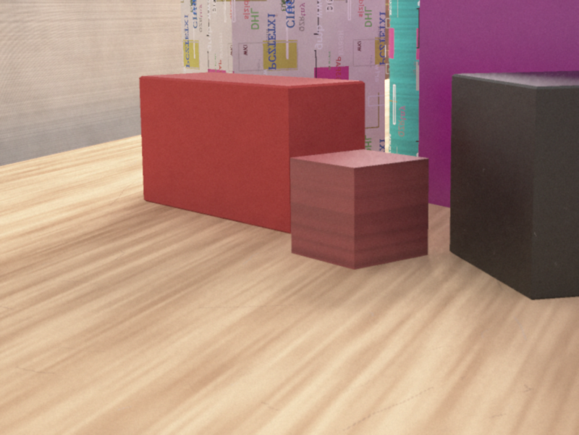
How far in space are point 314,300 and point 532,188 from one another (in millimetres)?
77

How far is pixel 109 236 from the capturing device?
46.2cm

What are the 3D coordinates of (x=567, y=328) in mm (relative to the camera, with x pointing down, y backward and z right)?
(32, -322, 80)

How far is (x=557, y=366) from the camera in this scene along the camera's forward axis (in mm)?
288

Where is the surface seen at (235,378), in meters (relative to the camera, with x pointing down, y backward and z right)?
(0.041, -0.283, -0.014)

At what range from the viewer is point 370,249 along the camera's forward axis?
1.316 feet

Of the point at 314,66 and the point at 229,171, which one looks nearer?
the point at 229,171

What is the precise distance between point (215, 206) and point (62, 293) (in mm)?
140

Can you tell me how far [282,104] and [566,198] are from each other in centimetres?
14.4

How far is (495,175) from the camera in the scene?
375mm

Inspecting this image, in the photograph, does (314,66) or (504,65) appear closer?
(504,65)

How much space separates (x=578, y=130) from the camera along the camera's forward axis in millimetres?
346

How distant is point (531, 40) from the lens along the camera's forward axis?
0.462 meters

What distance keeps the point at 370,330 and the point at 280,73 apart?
282 mm

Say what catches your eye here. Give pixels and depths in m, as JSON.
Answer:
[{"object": "block", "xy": [241, 139], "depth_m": 0.479}]

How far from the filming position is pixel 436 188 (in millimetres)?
524

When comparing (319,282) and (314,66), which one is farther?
(314,66)

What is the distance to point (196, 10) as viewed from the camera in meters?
0.598
